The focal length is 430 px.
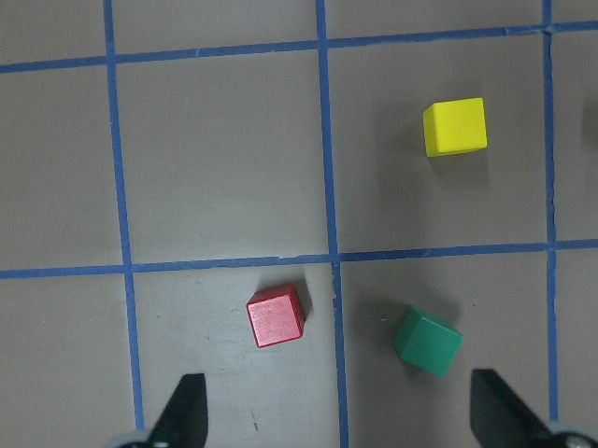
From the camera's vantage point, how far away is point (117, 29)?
0.48 m

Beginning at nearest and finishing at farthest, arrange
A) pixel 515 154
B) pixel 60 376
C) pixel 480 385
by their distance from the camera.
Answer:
pixel 480 385
pixel 515 154
pixel 60 376

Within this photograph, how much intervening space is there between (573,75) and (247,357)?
47.6cm

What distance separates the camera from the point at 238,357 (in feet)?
1.64

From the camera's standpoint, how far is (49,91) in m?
0.48

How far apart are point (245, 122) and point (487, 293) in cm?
33.0

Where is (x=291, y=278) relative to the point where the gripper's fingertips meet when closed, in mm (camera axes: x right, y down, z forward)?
(-24, 2, 331)

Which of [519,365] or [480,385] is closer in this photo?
[480,385]

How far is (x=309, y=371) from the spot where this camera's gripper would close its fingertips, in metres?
0.35

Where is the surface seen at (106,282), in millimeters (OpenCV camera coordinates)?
(-224, 65, 498)

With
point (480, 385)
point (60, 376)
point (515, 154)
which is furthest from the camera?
point (60, 376)

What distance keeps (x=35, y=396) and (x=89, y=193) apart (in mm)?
250

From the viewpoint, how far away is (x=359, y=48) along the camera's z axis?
18.52 inches

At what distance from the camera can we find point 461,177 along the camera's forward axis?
47.7cm

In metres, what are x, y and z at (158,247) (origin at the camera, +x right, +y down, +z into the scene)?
(-0.163, 0.025, 0.493)

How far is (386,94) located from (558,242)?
25.0cm

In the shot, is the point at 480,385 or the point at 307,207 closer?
the point at 480,385

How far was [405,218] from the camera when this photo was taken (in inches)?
18.97

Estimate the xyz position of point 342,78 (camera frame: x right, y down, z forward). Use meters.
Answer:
(0.045, -0.161, 0.473)

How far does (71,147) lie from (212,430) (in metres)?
0.36

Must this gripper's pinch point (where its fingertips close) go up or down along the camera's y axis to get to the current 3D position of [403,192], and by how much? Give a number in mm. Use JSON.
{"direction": "up", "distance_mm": 94}

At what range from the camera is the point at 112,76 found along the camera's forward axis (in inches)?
18.92

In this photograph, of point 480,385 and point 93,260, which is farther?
point 93,260

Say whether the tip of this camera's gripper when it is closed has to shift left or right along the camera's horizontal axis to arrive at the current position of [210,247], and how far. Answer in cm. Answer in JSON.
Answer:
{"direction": "left", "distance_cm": 11.5}

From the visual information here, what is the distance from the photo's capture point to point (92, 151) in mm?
487

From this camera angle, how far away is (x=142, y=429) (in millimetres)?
508

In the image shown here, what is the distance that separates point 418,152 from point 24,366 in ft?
1.70
